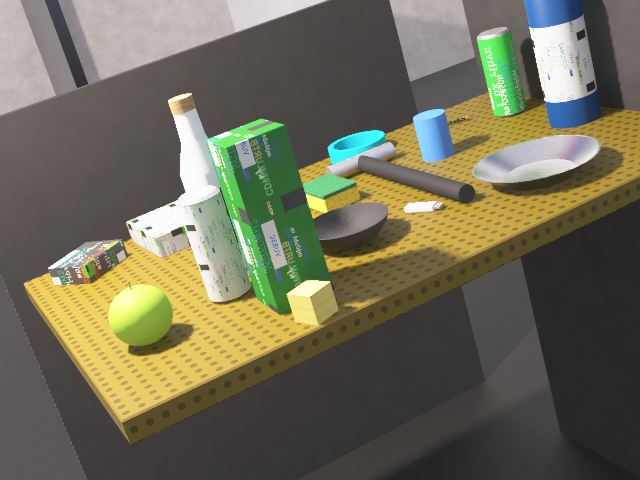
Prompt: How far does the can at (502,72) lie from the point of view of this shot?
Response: approximately 1.58 meters

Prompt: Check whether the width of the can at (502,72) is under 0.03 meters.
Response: no

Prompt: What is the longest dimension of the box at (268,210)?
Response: approximately 0.19 meters

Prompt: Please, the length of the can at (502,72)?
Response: approximately 0.14 meters

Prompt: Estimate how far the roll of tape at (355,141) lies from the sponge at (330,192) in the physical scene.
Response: approximately 0.29 meters

